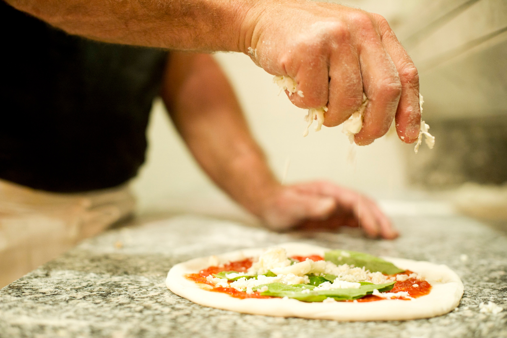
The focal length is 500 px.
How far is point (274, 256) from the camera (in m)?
0.502
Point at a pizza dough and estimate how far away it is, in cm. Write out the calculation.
Position in the image: (324, 309)
Endpoints: (165, 283), (460, 297)
Size in the image = √((460 − 165)² + (297 − 283)²) = 295 px
True size ≈ 25.5 cm
Distance from the camera = focal length × true size / size in the image = 500 × 25.5 / 295 = 43.2 cm
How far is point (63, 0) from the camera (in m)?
0.476
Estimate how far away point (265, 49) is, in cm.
45.3
